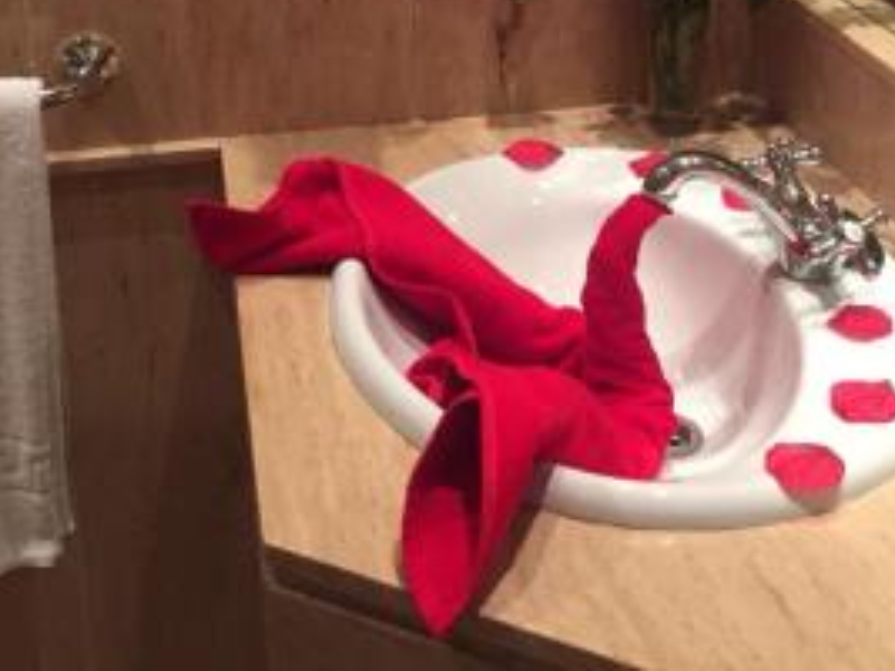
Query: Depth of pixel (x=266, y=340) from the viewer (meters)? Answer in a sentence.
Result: Pixel (x=266, y=340) is at a depth of 1.66m.
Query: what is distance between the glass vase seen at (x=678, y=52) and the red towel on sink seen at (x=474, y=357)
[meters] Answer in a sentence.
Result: Measured in 3D, the distance from the glass vase seen at (x=678, y=52) to the red towel on sink seen at (x=474, y=357) is 0.52m.
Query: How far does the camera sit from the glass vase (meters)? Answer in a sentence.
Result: The glass vase sits 1.99m from the camera.
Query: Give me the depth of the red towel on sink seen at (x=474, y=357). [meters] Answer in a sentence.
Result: From where the picture was taken, the red towel on sink seen at (x=474, y=357) is about 1.58m away.
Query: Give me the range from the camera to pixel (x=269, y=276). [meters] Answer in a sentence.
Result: The range from the camera to pixel (x=269, y=276) is 1.75m.
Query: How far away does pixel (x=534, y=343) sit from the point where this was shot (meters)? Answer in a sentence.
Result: Seen from the camera, pixel (x=534, y=343) lies at a depth of 1.69m.
